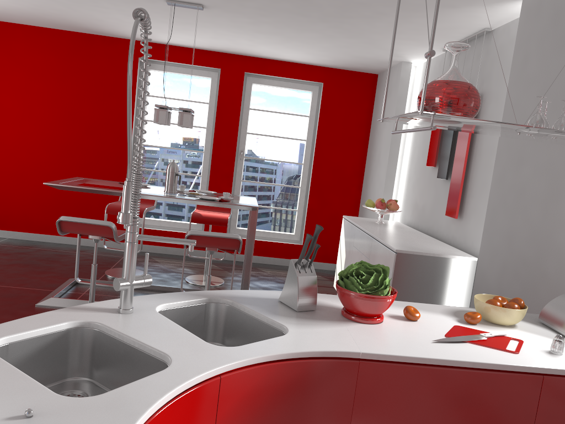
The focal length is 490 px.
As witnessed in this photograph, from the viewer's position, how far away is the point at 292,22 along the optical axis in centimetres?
430

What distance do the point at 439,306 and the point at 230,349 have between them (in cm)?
109

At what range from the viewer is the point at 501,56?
364 centimetres

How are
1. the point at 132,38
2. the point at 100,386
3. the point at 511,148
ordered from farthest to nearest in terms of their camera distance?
the point at 511,148
the point at 100,386
the point at 132,38

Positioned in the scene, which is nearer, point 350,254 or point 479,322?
point 479,322

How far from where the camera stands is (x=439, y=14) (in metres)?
3.61

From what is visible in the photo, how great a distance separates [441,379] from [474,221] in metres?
2.49

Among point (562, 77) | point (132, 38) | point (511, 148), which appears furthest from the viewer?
point (511, 148)

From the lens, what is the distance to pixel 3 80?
5887 mm

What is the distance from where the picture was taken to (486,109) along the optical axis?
378cm

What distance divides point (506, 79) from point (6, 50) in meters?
5.52

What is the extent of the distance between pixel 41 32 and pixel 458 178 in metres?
5.07

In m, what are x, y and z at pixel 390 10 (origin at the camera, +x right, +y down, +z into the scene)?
(0.81, -1.50, 3.66)

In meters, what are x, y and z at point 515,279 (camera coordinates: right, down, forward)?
(1.33, 0.39, 2.79)

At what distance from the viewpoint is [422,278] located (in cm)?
350

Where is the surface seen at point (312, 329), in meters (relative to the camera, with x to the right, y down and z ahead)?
(0.10, 0.39, 1.64)

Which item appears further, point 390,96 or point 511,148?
point 390,96

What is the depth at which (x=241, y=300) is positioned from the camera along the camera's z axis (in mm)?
1860

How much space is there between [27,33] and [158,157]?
2.08m

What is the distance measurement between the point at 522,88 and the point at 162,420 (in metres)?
2.78

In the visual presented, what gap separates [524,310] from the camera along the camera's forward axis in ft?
6.27

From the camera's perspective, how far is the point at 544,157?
2.65 metres

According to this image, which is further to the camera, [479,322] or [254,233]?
[254,233]
